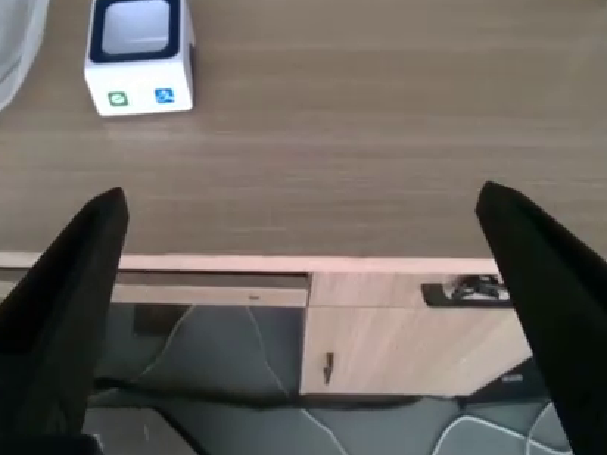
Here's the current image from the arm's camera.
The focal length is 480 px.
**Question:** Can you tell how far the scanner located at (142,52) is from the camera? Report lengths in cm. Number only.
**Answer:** 44.3

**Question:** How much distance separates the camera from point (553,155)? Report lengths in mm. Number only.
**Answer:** 496

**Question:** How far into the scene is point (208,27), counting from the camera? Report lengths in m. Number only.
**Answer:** 0.553

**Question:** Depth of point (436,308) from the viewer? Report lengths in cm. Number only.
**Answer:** 63.3

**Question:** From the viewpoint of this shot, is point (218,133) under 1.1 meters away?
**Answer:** Yes.

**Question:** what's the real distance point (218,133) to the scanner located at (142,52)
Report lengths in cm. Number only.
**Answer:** 10.4

